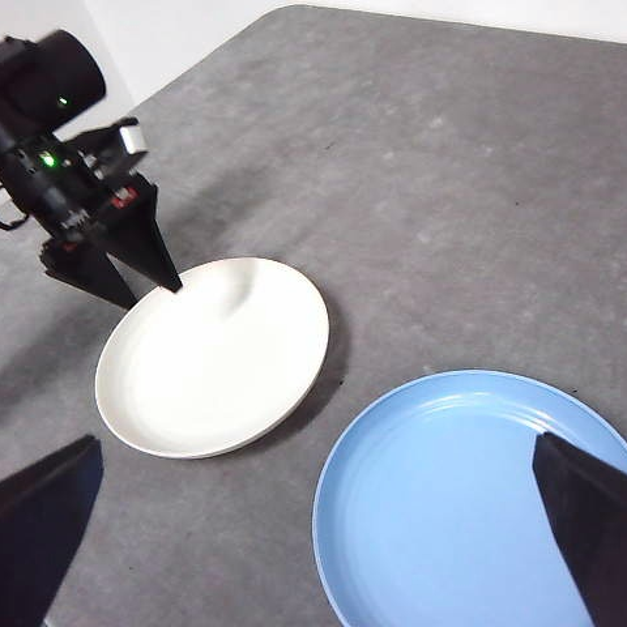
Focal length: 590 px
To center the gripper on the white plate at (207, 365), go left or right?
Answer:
Left.
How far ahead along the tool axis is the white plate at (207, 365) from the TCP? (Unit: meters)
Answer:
Roughly 0.338 m.
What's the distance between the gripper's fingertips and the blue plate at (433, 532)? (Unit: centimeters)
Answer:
Roughly 27.4 cm.
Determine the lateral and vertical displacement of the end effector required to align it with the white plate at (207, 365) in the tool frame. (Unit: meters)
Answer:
Left by 0.092 m, down by 0.148 m.
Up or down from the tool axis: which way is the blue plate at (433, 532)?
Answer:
Down.
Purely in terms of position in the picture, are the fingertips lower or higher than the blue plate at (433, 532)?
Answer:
Higher.
